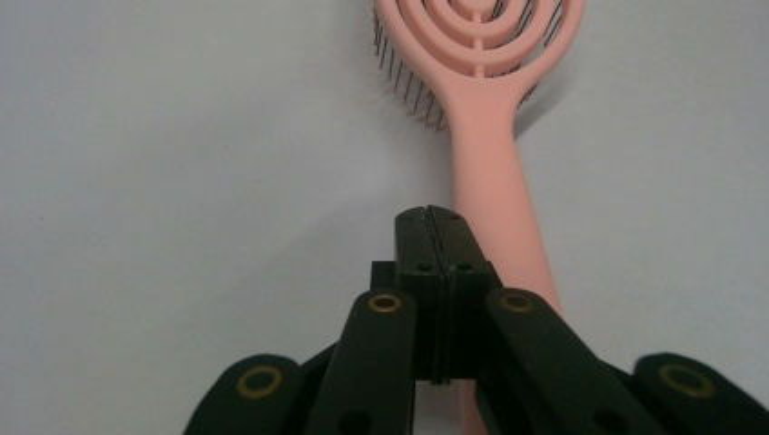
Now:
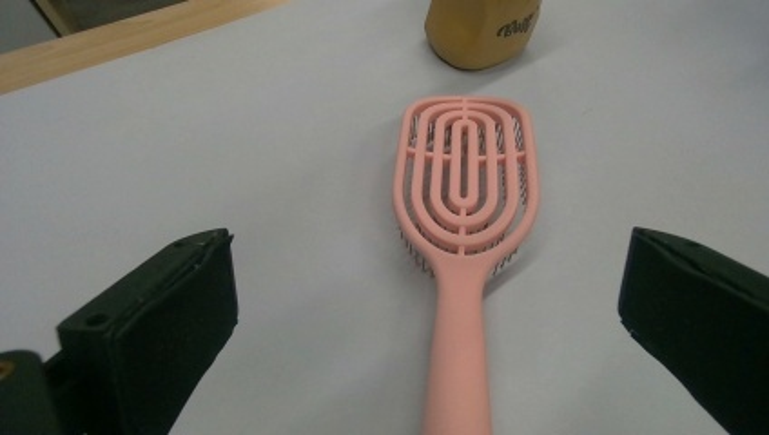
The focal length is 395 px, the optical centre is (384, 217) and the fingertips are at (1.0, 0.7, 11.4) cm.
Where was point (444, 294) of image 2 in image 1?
[464, 128]
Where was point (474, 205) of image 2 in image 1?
[491, 9]
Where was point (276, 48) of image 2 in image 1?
out of view
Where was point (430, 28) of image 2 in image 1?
out of view
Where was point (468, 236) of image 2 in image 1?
[487, 52]
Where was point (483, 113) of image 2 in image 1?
out of view
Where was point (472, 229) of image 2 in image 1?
[491, 42]
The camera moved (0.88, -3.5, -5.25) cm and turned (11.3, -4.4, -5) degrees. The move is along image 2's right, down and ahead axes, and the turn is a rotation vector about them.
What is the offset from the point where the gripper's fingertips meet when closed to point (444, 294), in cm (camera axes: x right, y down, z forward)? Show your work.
Same point in image 1: (464, 128)
Lens distortion: small
Corrected for the turn = (464, 128) rotated by (-11.3, 4.4, 5) degrees = (498, 215)
Disparity in y = 215 - 294 = -79 px
Pixels from centre = 215 - 217 = -2 px
Depth = (focal length * move down - pixels from centre * move ahead) / disparity = (395 * (-3.5) - (-2) * (-5.25)) / (-79) = (-1382.5 - 10.5) / (-79) = -1393 / (-79) = 17.6 cm
Right of the camera = (x - centre x) * depth / focal length = (444 - 384) * 17.6 / 395 = 2.7 cm
Down from the camera = (y - centre y) * depth / focal length = (294 - 217) * 17.6 / 395 = 3.4 cm
Offset = (right, down, depth) - fingertips = (2.7, 3.4, 17.6) - (1.0, 0.7, 11.4) = (1.7, 2.7, 6.2) cm
Would the fingertips close on that exact spot? no
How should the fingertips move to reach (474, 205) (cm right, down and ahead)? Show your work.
Same point in image 1: (491, 9)
Lens distortion: small
Corrected for the turn = (491, 9) rotated by (-11.3, 4.4, 5) degrees = (528, 107)
Disparity in y = 107 - 205 = -98 px
Pixels from centre = 107 - 217 = -110 px
Depth = (focal length * move down - pixels from centre * move ahead) / disparity = (395 * (-3.5) - (-110) * (-5.25)) / (-98) = (-1382.5 - 577.5) / (-98) = -1960 / (-98) = 20.0 cm
Right of the camera = (x - centre x) * depth / focal length = (474 - 384) * 20.0 / 395 = 4.6 cm
Down from the camera = (y - centre y) * depth / focal length = (205 - 217) * 20.0 / 395 = -0.6 cm
Offset = (right, down, depth) - fingertips = (4.6, -0.6, 20.0) - (1.0, 0.7, 11.4) = (3.6, -1.3, 8.6) cm
Would the fingertips close on that exact spot? no
